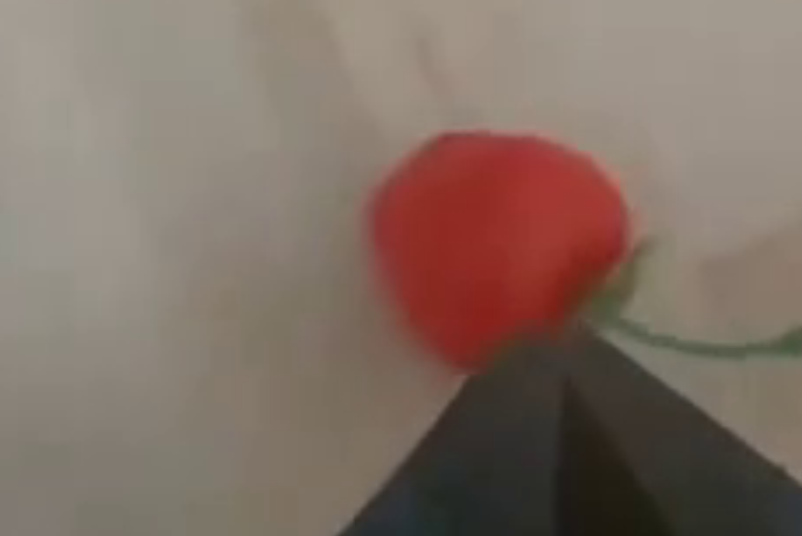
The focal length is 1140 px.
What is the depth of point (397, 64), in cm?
20.5
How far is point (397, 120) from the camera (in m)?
0.203
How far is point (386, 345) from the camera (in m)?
0.197
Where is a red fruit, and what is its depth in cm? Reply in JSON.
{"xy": [502, 215], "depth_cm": 18.0}
